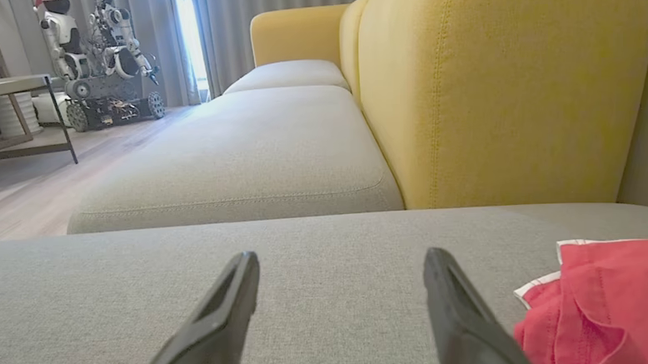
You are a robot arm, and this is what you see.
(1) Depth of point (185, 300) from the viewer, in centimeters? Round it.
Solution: 31cm
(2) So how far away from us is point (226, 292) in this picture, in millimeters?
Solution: 92mm
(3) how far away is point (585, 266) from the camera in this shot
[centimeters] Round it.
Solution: 25cm
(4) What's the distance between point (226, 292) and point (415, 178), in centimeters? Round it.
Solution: 57cm
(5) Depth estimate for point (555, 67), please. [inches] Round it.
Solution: 21in
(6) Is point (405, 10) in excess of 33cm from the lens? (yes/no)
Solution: Yes
